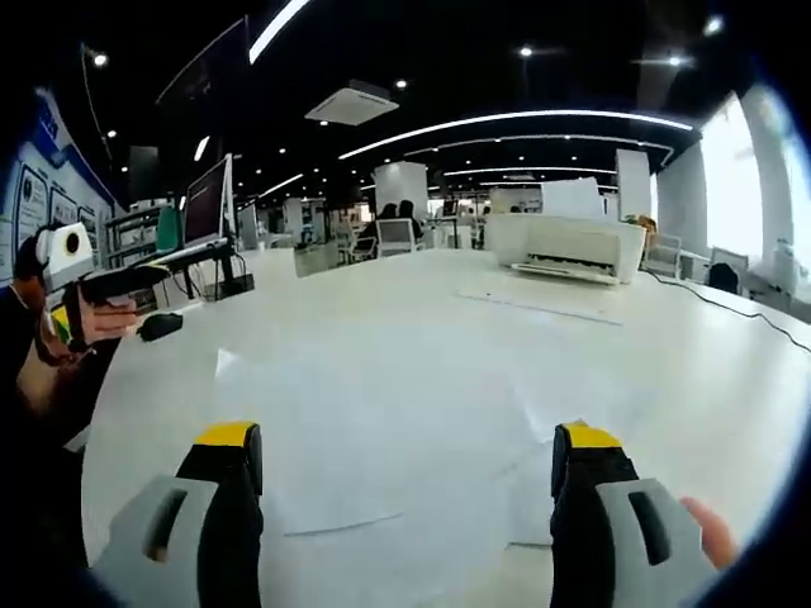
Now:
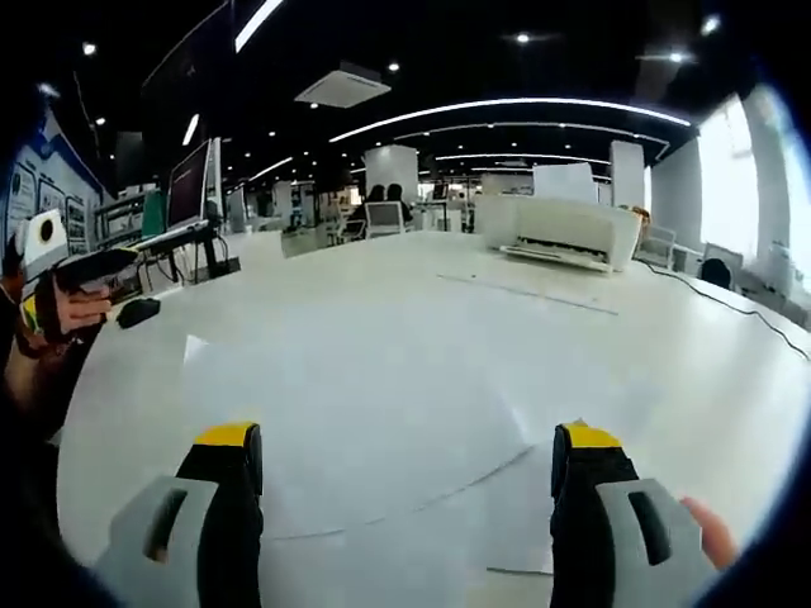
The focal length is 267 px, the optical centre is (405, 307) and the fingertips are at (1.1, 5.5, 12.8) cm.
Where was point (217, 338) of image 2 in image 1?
[238, 352]
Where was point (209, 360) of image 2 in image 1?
[233, 372]
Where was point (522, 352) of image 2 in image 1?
[533, 363]
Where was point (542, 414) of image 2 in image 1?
[551, 416]
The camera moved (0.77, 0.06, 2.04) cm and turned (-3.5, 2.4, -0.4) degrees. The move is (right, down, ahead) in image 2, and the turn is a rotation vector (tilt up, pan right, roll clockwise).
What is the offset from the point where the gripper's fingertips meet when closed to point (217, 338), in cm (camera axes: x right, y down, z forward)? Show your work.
Match in image 1: (238, 352)
Lens distortion: too large to triangulate
Depth ≈ 24.5 cm
Right of the camera ≈ -21.3 cm
Down from the camera ≈ 3.5 cm
From the fingertips = (right, down, depth) − fingertips = (-21.3, 3.5, 24.5) − (1.1, 5.5, 12.8) = (-22.4, -2.0, 11.7) cm
If I closed now, would that point be between the fingertips? no
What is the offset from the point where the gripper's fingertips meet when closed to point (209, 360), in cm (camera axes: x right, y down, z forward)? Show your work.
Match in image 1: (233, 372)
Lens distortion: too large to triangulate
Depth ≈ 20.3 cm
Right of the camera ≈ -18.9 cm
Down from the camera ≈ 5.1 cm
From the fingertips = (right, down, depth) − fingertips = (-18.9, 5.1, 20.3) − (1.1, 5.5, 12.8) = (-20.0, -0.4, 7.5) cm
If I closed now, would that point be between the fingertips? no
